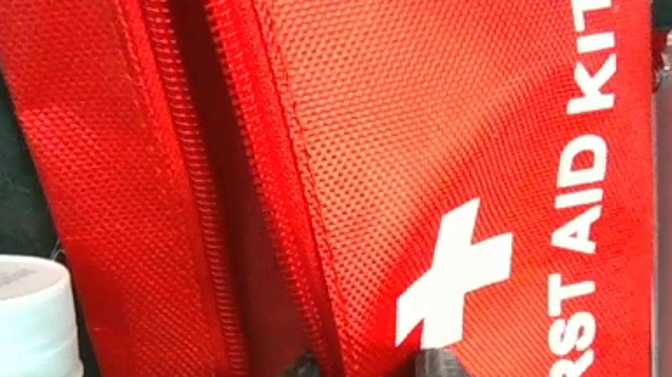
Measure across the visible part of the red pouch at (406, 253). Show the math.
True span ≈ 12.8 cm
Edges: (68, 253), (651, 253)
Apparent span = 651 - 68 = 583 px
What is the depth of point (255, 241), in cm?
12.2
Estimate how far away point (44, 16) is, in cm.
10.4
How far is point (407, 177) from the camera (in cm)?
12.1
